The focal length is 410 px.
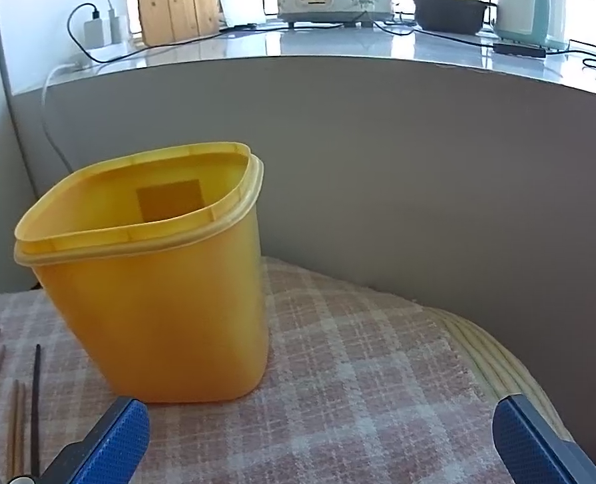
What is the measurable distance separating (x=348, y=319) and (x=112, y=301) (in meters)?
0.177

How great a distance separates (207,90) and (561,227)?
35.0 cm

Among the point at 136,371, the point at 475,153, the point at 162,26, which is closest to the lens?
the point at 136,371

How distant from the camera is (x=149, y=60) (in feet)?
1.478

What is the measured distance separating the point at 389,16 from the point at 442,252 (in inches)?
25.13

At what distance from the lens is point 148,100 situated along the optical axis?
0.407m

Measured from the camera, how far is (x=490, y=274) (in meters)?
0.354

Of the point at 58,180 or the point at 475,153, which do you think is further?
the point at 58,180

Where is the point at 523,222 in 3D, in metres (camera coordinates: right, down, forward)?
(0.194, -0.020, 0.317)

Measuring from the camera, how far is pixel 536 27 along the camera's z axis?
60.5 centimetres

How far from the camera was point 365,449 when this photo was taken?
21.3cm

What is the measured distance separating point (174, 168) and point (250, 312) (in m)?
0.115

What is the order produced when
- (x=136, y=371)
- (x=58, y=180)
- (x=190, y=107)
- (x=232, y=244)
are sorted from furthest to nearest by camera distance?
(x=58, y=180), (x=190, y=107), (x=136, y=371), (x=232, y=244)

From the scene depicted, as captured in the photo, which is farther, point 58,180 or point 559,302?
point 58,180

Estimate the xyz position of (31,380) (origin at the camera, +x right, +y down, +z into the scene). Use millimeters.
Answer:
(-222, 107, 272)

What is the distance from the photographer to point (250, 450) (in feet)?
0.731

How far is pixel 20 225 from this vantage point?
0.196m

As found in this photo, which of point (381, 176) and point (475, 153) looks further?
point (381, 176)

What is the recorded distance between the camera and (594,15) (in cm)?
71.3

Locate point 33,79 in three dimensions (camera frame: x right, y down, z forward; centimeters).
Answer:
(-42.8, -27.1, 52.6)

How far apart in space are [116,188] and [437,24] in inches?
28.85

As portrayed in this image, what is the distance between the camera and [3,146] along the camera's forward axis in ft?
1.689

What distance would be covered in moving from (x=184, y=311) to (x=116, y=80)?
0.339 m
